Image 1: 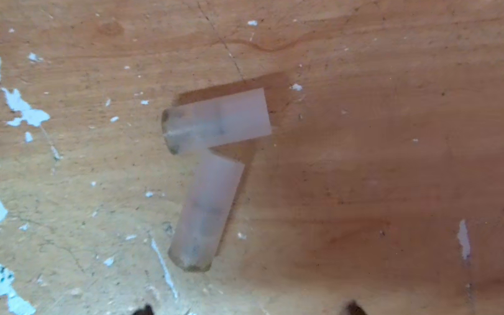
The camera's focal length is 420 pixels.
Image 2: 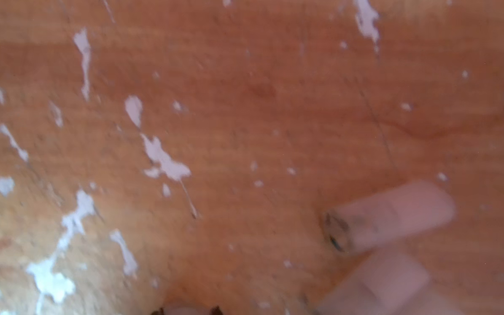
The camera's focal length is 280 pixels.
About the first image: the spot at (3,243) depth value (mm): 159
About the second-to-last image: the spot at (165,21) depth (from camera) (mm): 149
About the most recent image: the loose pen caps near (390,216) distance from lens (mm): 107
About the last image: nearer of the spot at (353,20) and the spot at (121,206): spot at (121,206)
